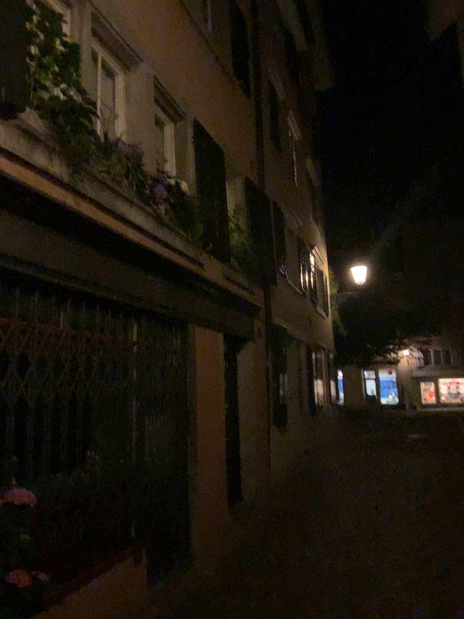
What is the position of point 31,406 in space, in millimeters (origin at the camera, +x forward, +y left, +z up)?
(2885, 1118, -579)

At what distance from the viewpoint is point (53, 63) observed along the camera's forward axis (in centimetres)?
319

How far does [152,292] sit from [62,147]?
1.38 m

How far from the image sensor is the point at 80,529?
3.19m

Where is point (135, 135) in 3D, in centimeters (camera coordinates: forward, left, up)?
(459, 85, 149)

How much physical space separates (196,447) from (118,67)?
11.5ft

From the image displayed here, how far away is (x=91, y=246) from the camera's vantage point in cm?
343

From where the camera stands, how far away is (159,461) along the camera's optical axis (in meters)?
4.30

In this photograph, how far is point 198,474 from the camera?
487 cm

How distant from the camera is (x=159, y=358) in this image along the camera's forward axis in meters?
4.48

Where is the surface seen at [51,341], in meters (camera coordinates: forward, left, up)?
(3.07, 1.07, -0.23)

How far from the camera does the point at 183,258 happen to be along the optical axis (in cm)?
457

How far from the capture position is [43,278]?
2961 mm

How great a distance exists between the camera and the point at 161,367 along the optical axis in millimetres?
4523

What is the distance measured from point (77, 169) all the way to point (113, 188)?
46 centimetres
